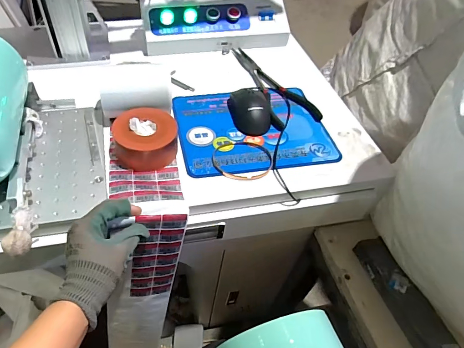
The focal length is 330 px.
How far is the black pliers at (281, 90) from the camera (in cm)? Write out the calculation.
Edges: (231, 51), (322, 119)
Actual size parallel to the image plane ≈ 21.7 cm
Size in pixels = √((322 - 231)² + (119 - 51)²) = 114 px
Distance from the camera = focal length × actual size / size in pixels = 330 × 21.7 / 114 = 62.8 cm
